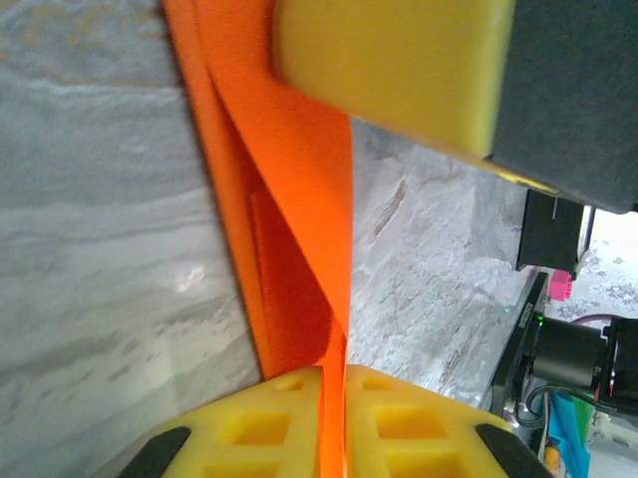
Which way should I jog the tool to line it up with the orange paper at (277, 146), left or right?
Left.

Give me the range from the camera to the orange paper. Roughly is fine.
73 millimetres.

